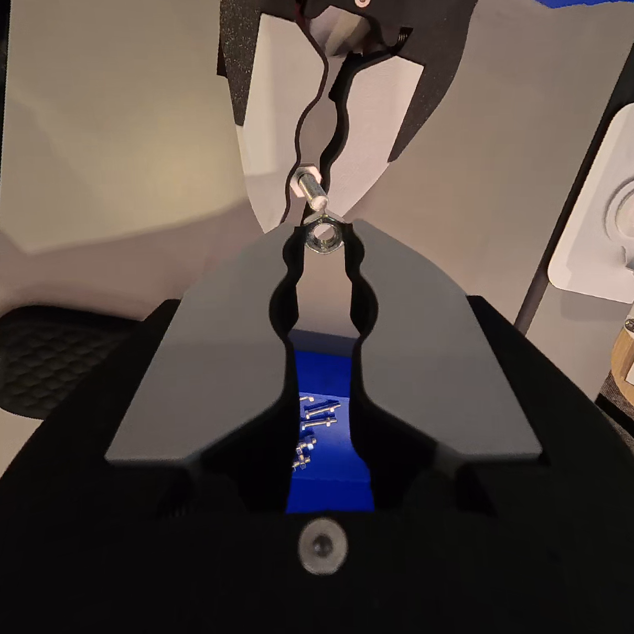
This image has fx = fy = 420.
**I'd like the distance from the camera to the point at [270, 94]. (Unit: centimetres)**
Approximately 14.9 centimetres.

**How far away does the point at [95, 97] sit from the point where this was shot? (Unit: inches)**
Approximately 14.1 inches.

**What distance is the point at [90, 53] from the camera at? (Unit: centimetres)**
Approximately 34.0 centimetres.

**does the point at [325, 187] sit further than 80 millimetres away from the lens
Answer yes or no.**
Yes.

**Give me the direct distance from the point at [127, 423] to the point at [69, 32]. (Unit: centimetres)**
Approximately 40.7 centimetres.

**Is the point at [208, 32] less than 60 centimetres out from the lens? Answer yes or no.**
Yes.

